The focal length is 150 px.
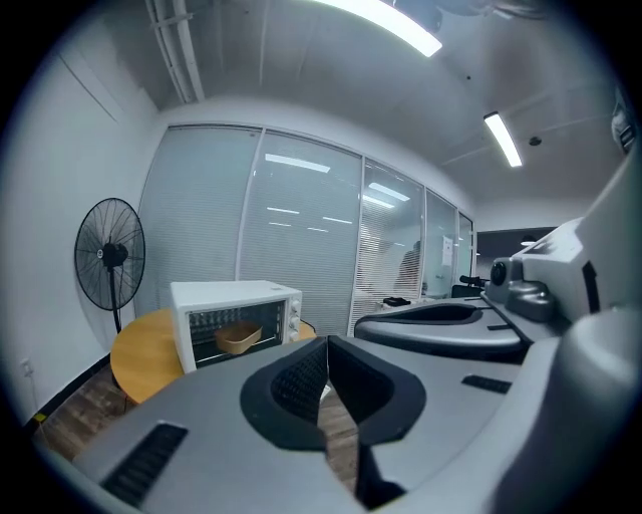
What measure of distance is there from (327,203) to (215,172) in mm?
1054

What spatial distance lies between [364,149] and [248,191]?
4.446 ft

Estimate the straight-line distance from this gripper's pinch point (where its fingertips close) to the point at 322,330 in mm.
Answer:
1433

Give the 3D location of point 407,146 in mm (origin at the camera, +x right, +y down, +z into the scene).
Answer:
(1210, -1621, 1715)

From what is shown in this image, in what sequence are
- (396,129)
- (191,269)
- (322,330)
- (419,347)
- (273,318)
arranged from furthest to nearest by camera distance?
(396,129), (322,330), (191,269), (273,318), (419,347)

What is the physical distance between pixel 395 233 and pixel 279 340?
1630 mm

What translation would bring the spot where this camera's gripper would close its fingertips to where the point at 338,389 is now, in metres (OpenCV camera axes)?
(0.003, 0.040, -0.022)

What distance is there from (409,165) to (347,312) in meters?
2.08

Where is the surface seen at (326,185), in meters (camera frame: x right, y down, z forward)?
(0.027, -0.701, 1.361)

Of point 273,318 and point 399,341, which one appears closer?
point 399,341

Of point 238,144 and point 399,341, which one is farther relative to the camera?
point 238,144

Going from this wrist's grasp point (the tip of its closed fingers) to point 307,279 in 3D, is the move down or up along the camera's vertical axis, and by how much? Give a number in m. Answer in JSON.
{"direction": "down", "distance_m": 0.135}

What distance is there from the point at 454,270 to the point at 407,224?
1429mm

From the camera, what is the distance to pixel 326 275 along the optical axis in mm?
1382

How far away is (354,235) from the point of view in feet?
4.82

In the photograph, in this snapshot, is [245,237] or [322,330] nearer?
[245,237]

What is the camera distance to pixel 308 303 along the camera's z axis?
1334 millimetres

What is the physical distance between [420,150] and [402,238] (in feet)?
5.03

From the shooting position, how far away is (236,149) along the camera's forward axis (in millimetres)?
1080

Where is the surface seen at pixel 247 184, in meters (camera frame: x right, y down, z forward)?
(-0.651, -0.634, 1.135)

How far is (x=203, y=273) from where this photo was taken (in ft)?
3.44

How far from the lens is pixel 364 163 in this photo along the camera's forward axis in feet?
4.88

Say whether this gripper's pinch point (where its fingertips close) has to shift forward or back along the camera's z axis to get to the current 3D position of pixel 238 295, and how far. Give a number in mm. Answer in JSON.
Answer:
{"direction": "forward", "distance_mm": 294}

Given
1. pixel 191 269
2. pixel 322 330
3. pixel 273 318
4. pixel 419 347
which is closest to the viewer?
pixel 419 347

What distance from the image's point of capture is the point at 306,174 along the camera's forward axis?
1295mm

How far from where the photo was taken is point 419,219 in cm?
180.0

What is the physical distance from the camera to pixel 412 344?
0.07 m
